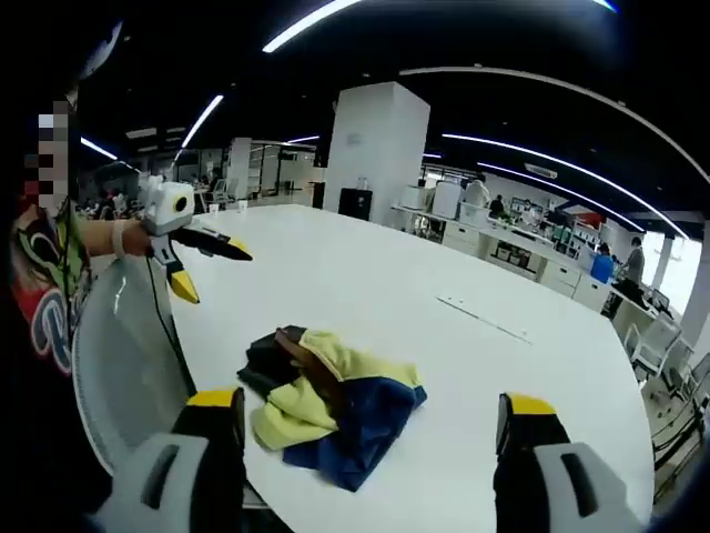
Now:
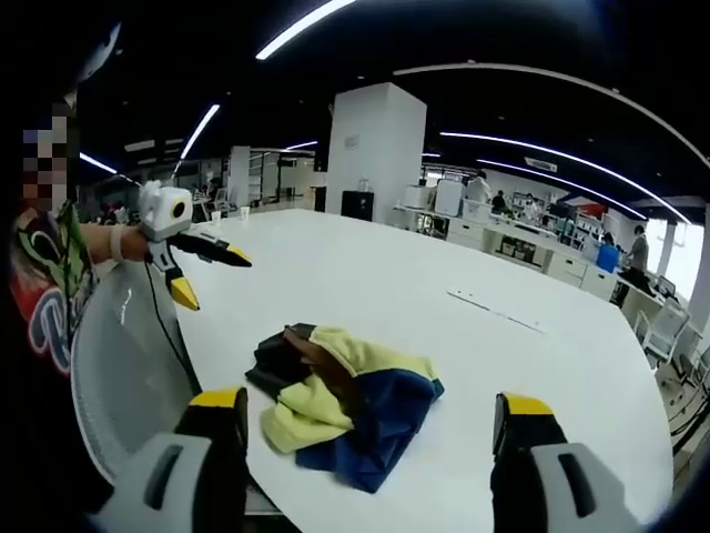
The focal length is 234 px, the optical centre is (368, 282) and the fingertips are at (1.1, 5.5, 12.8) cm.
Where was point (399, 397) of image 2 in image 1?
[382, 403]
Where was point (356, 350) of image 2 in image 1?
[343, 356]
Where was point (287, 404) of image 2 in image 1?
[276, 404]
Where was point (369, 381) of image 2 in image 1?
[355, 387]
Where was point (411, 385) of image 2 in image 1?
[393, 393]
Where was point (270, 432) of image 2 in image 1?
[259, 430]
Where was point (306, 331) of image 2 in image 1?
[297, 334]
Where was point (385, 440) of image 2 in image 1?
[367, 442]
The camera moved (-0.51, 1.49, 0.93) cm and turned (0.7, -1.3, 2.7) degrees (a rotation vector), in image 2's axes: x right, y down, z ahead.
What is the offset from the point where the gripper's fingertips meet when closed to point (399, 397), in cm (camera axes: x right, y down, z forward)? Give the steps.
Match in image 1: (382, 403)
Lens distortion: small
Without the rotation = (382, 403) rotated by (-0.7, 1.3, -2.7) degrees = (393, 406)
Shift in y = 406 - 397 = 9 px, too small to triangulate
Depth by eye ≈ 20.8 cm
Right of the camera ≈ 3.0 cm
Down from the camera ≈ 11.2 cm
From the fingertips = (right, down, depth) - fingertips = (3.0, 11.2, 20.8) - (1.1, 5.5, 12.8) = (1.9, 5.7, 8.0) cm
Between the fingers? no
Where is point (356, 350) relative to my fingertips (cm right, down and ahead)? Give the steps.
Match in image 1: (343, 356)
Lens distortion: too large to triangulate
Depth by eye ≈ 24.4 cm
Right of the camera = (x - centre x) · depth / focal length = (356 - 368) · 24.4 / 234 = -1.3 cm
Down from the camera = (y - centre y) · depth / focal length = (350 - 282) · 24.4 / 234 = 7.1 cm
From the fingertips = (right, down, depth) - fingertips = (-1.3, 7.1, 24.4) - (1.1, 5.5, 12.8) = (-2.4, 1.6, 11.6) cm
Between the fingers? no
